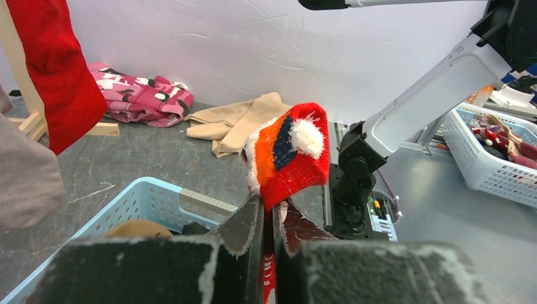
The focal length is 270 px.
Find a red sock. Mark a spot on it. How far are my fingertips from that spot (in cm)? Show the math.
Where the fingertips would meet: pixel (269, 187), depth ≈ 14.9 cm
Red sock: pixel (66, 79), depth ≈ 26.3 cm
Forward = object depth − fingertip depth = 26.3 − 14.9 = 11.4 cm
Right of the fingertips ≈ -19.8 cm
Down from the fingertips ≈ -9.0 cm
Straight-line distance = √(forward² + right² + down²) = √(11.4² + (-19.8)² + (-9.0)²) = 24.6 cm
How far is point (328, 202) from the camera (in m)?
0.53
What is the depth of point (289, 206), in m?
0.10
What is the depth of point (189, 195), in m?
0.37
